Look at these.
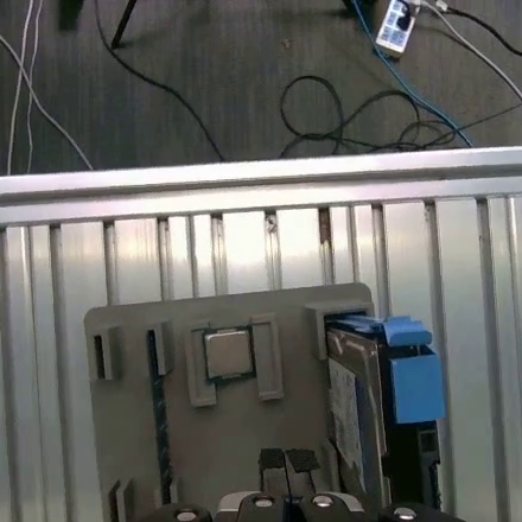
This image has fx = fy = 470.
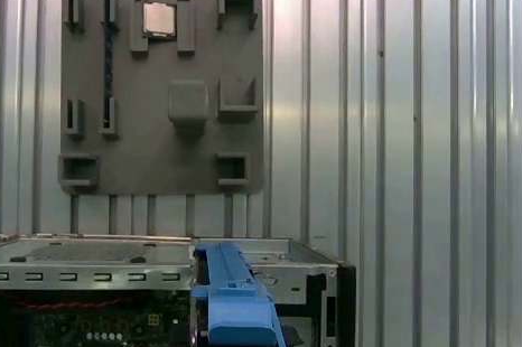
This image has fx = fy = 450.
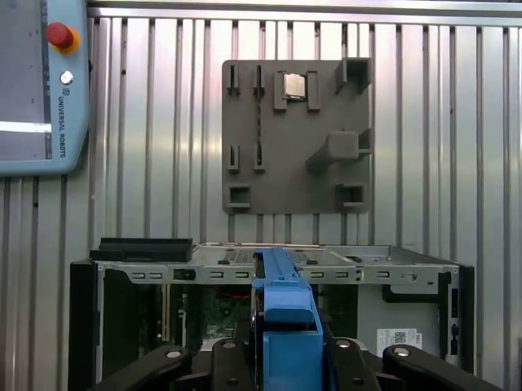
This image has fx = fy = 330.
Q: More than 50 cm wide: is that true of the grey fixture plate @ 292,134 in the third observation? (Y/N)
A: N.
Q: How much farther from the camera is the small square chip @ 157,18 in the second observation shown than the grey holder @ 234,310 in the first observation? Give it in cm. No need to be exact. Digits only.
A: 11
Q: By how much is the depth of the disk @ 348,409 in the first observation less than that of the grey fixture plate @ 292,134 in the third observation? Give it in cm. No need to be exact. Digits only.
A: 20
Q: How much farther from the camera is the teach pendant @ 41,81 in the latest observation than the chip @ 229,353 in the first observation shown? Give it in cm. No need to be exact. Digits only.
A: 10
